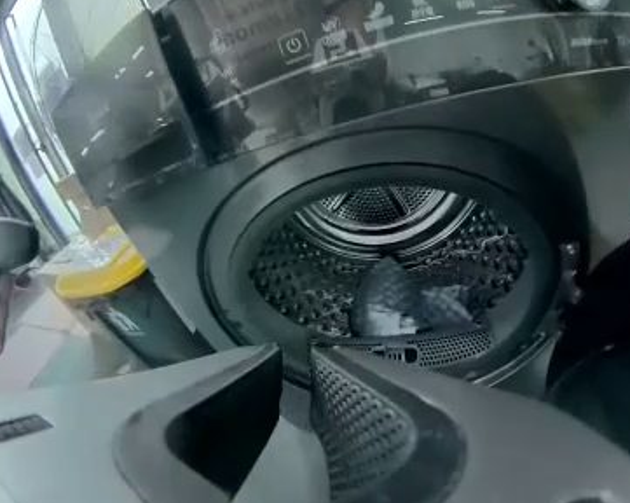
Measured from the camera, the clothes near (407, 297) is 22.5 in away.
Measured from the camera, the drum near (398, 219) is 29.8 in away.
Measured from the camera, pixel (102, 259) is 22.0 in away.
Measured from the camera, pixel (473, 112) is 5.9 in away.
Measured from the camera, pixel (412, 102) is 6.0 in away.
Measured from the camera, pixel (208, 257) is 11.4 in away.
